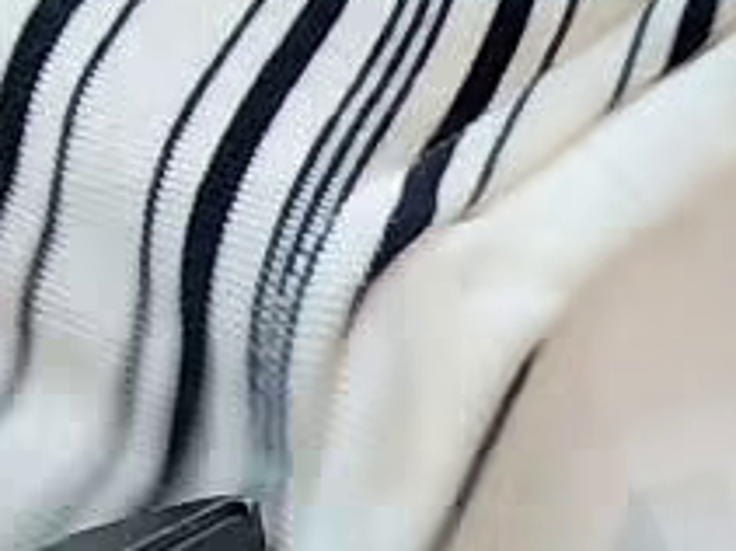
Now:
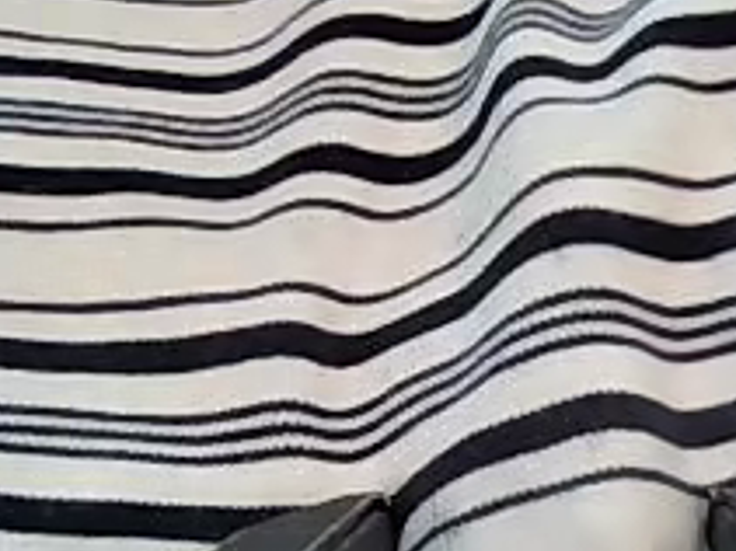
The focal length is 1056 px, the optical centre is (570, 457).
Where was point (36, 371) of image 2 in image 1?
out of view
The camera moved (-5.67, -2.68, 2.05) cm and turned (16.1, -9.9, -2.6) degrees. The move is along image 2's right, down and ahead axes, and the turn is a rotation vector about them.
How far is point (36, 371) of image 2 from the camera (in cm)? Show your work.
Same point in image 1: out of view, so can't triangulate
Depth by eye ≈ 11.3 cm
